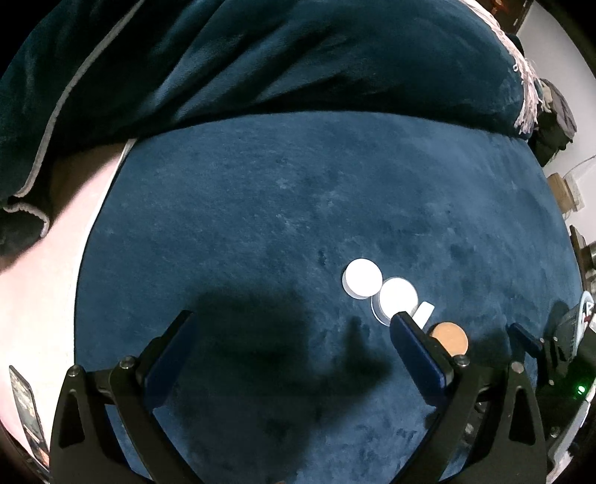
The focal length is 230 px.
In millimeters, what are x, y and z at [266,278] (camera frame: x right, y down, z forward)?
(-21, 22, 162)

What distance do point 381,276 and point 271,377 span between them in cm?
10.5

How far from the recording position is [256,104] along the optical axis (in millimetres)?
228

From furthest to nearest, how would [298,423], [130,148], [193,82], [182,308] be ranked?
[130,148]
[193,82]
[182,308]
[298,423]

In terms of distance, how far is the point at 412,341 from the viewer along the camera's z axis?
8.5cm

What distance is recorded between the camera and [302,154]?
21.7cm

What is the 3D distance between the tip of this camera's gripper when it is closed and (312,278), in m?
0.04

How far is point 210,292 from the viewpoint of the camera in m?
0.15

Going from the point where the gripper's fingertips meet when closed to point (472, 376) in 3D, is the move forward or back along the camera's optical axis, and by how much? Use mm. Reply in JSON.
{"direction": "back", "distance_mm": 78}

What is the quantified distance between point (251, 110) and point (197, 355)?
25.9cm

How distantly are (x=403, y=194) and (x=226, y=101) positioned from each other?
217 mm

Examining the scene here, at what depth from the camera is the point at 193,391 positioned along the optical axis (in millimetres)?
122

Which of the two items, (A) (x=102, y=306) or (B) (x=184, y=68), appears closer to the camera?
(A) (x=102, y=306)

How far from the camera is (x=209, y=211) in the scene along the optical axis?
0.590 ft

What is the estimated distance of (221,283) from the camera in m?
0.16

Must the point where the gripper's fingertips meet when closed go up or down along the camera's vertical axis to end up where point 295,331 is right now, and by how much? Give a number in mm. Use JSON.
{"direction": "down", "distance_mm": 22}

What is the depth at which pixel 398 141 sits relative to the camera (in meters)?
0.25

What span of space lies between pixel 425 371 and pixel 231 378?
0.385 feet

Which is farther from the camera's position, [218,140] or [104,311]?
[218,140]

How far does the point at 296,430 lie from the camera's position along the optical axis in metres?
0.12

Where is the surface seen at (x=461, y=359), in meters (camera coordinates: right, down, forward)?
(0.065, 0.044, 0.065)

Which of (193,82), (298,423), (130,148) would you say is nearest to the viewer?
(298,423)

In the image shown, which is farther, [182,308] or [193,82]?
[193,82]

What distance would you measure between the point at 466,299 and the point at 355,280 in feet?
0.41

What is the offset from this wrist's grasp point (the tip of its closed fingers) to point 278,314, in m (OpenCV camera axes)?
(-0.012, 0.011, 0.022)

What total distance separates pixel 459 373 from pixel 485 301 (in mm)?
181

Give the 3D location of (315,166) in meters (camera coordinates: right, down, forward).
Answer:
(0.018, -0.078, 0.212)
